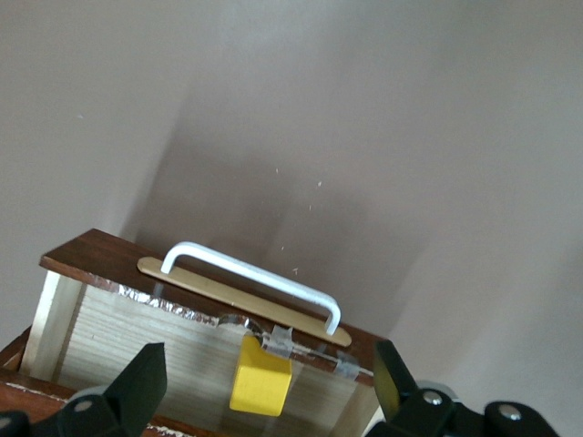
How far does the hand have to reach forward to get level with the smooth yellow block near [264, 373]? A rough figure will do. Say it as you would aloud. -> One hundred thirty-nine millimetres
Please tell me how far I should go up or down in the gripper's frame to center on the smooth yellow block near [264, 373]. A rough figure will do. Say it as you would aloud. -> Down: ninety-four millimetres
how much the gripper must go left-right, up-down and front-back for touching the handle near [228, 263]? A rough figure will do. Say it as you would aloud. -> Left: forty-four millimetres, up: six millimetres, forward: one hundred forty-three millimetres
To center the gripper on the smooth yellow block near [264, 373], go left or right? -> Left
